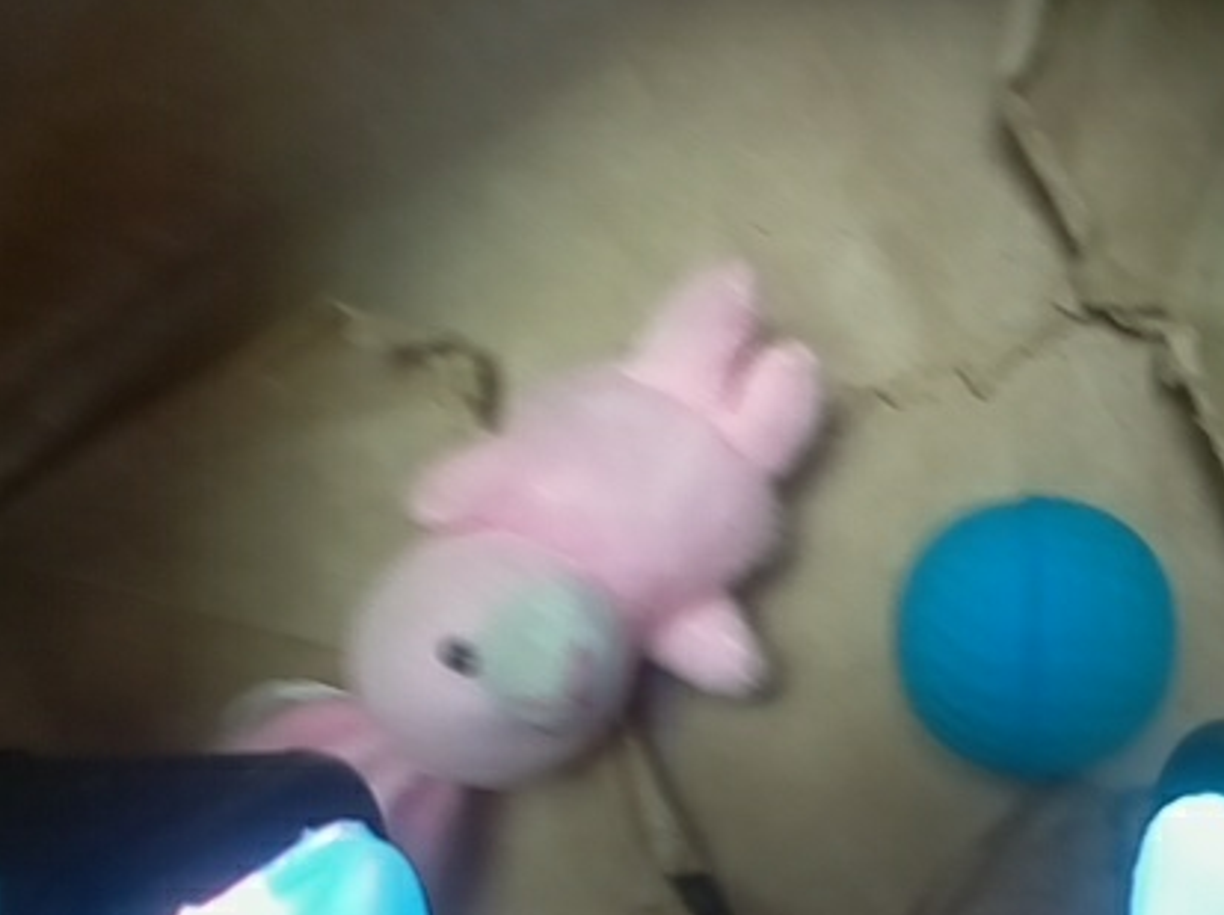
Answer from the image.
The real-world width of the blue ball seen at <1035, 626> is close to 3.7 cm.
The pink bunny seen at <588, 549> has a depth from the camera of 12.6 cm.
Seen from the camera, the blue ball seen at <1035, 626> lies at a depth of 12.5 cm.
